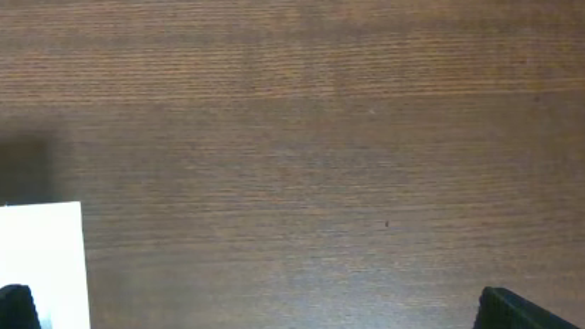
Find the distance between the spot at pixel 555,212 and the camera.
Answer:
~13.3in
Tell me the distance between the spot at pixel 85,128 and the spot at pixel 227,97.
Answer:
~3.6in
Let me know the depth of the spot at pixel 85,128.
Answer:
~10.9in
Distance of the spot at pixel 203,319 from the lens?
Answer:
~11.4in
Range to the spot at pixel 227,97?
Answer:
~11.6in
